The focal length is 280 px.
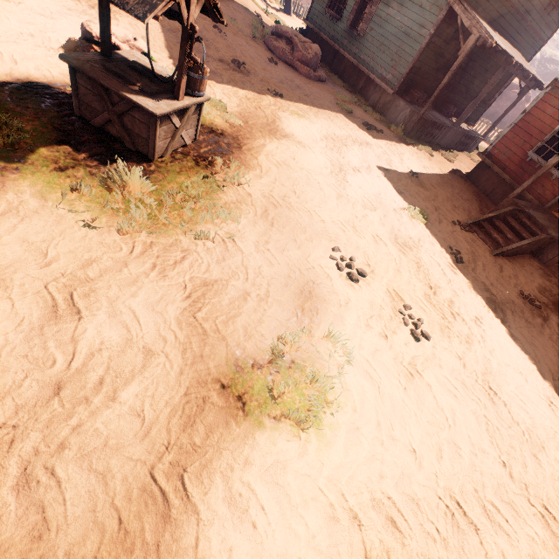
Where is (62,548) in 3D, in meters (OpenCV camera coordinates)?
(-1.35, 1.67, 1.74)

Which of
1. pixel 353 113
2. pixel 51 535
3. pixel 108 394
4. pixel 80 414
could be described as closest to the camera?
pixel 51 535

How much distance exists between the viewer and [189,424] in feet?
7.84

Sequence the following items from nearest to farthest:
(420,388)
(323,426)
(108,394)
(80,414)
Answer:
(80,414) → (108,394) → (323,426) → (420,388)

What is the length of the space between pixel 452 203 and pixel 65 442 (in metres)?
10.4

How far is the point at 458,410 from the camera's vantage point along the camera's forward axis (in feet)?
12.1

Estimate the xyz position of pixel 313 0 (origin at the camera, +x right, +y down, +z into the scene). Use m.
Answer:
(1.79, -14.84, 14.87)

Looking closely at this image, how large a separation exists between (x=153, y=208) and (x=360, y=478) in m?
3.99

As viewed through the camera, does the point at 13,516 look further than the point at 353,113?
No

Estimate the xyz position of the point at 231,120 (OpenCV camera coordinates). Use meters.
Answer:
(-1.10, -3.69, 6.47)

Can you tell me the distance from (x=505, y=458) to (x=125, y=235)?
5.48 metres

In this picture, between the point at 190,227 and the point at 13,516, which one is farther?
the point at 190,227

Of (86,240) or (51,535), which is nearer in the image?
(51,535)

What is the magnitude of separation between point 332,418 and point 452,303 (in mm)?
3743

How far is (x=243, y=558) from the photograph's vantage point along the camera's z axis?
6.56 ft

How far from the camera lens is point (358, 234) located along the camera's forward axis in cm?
540

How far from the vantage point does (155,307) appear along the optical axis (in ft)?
9.75

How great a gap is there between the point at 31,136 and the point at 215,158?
257 centimetres

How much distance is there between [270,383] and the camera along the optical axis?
2877 millimetres

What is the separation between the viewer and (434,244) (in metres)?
6.48

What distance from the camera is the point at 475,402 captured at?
390cm

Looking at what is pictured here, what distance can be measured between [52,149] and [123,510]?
14.3 ft

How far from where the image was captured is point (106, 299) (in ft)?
9.34
